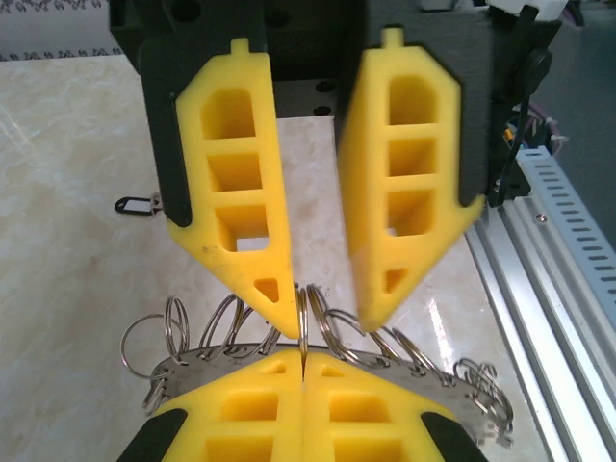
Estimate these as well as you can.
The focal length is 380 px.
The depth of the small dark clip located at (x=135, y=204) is 399 mm.
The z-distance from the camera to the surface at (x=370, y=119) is 80 mm.
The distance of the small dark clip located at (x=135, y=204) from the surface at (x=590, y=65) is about 628 mm.
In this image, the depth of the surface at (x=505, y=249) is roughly 354 mm.
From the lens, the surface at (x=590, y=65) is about 524 mm away.
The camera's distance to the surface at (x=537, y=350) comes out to 297 mm.
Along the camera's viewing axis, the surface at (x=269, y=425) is 60 mm out.
